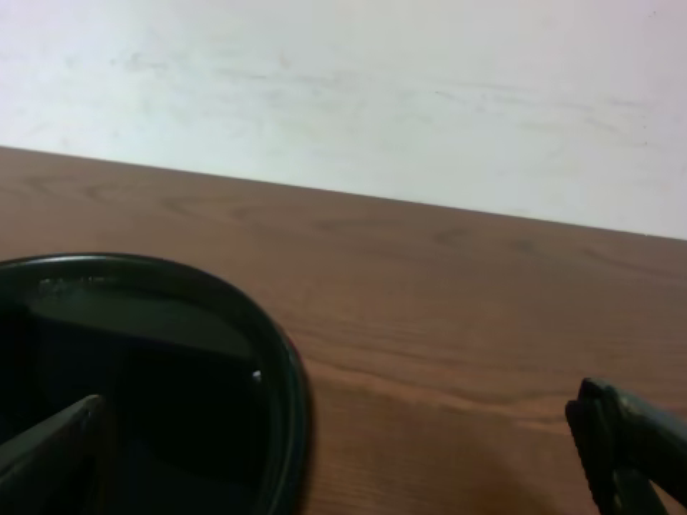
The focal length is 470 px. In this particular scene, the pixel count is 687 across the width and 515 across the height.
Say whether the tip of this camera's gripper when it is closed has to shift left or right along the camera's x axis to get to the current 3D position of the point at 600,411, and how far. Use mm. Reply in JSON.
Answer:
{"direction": "right", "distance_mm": 51}

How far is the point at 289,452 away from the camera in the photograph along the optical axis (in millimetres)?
262

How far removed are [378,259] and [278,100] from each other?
0.817ft

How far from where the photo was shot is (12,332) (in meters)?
0.343

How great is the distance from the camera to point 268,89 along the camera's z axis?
0.572m

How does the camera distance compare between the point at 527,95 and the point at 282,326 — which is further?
the point at 527,95

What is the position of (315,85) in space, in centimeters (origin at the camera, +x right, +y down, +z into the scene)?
(-3.4, -21.0, 56.2)

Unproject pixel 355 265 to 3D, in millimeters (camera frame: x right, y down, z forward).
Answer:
(12, 8, 471)

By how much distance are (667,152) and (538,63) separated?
7.22 inches

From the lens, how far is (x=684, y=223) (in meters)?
0.573

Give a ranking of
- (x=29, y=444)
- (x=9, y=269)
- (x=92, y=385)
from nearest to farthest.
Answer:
(x=29, y=444) → (x=92, y=385) → (x=9, y=269)

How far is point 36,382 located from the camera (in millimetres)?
303

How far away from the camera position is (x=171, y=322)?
0.367 metres

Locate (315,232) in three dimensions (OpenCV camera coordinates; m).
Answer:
(-0.031, -0.028, 0.523)

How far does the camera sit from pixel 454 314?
412mm

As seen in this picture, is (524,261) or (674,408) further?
(524,261)

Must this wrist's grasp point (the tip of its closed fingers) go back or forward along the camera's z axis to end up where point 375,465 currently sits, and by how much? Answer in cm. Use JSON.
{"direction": "forward", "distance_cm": 18.1}

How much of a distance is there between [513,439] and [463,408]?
0.118ft

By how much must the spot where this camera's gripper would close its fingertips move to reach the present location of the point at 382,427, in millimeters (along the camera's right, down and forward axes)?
(28, 75, 205)

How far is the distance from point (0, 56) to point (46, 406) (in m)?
0.563

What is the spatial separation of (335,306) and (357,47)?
12.31 inches

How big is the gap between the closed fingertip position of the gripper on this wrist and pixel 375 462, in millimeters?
203

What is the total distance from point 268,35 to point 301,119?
10.4 centimetres

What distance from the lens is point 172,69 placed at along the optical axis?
0.579m

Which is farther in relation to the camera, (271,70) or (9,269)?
(271,70)

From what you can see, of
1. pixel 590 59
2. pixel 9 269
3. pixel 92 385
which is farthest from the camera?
pixel 590 59

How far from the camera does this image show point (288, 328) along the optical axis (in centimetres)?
37.8
